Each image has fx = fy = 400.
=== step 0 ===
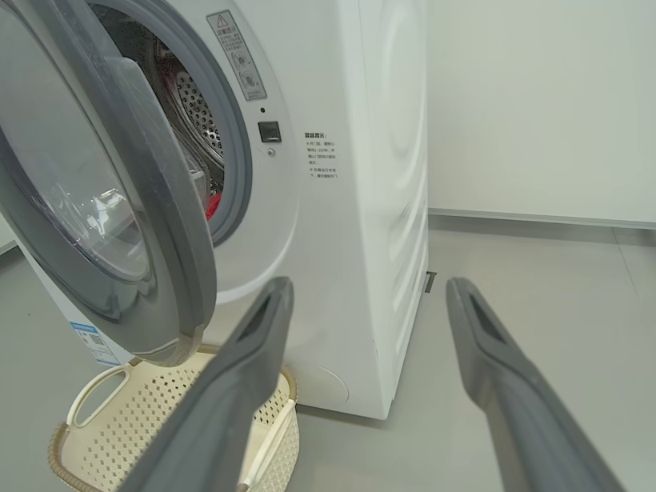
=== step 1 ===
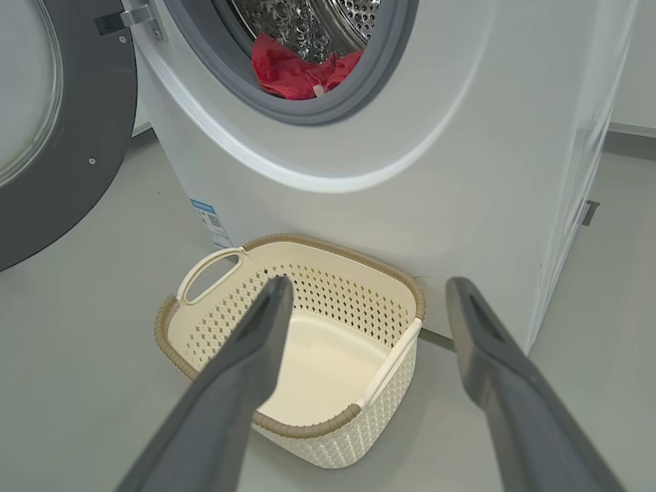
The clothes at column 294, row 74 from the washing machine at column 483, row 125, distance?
About 25.9 cm.
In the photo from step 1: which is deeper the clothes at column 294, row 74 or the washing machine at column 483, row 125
The clothes.
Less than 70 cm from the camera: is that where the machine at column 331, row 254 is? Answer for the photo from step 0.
Yes.
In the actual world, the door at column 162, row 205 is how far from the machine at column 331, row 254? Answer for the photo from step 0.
About 20.4 cm.
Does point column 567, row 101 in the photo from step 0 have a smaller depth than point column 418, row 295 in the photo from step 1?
No.
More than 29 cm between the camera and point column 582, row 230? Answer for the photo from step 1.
Yes.
